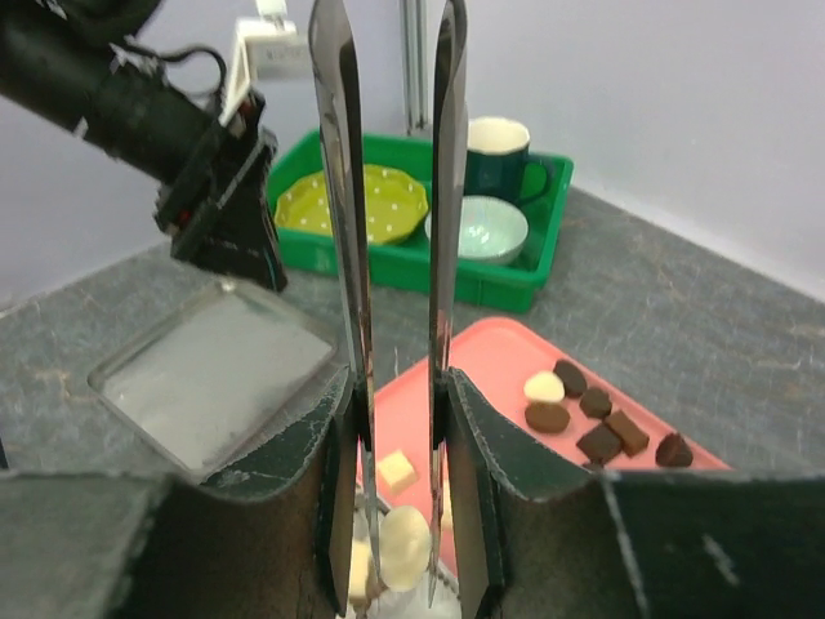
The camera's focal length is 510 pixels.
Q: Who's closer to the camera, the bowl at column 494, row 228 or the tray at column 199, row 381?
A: The tray
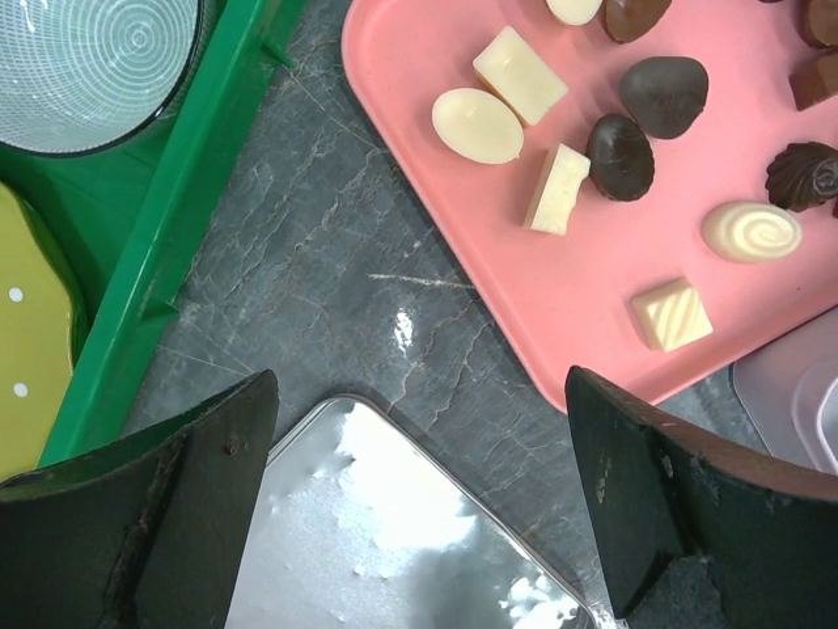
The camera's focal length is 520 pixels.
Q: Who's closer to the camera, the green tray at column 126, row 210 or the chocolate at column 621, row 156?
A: The chocolate
